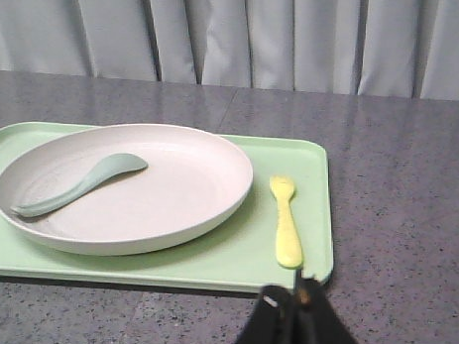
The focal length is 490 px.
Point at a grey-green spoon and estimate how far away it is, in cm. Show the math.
Position in the image: (117, 164)
Opposite edges: (16, 213), (137, 156)
Size in the image = √((137 - 16)² + (213 - 156)²) = 134 px
Physical size ≈ 13.2 cm
Distance from the camera = focal length · physical size / size in the image = 490 · 13.2 / 134 = 48.3 cm
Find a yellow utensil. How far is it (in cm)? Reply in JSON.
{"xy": [288, 252], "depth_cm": 40.2}
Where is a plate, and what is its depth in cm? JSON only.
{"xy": [196, 180], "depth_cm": 50.8}
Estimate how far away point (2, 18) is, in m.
0.772
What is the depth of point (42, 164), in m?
0.486
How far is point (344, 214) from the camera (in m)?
0.469
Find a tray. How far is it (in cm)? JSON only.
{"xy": [231, 258], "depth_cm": 39.8}
